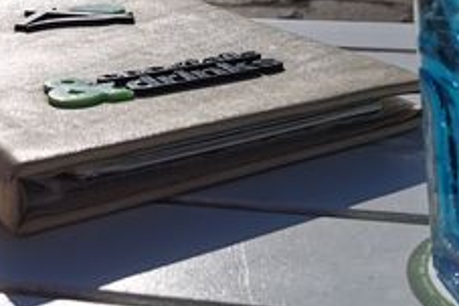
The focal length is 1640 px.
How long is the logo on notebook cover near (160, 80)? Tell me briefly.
Around 8.8 cm long.
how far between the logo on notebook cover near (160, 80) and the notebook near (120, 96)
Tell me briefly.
Estimated: 2.3 cm.
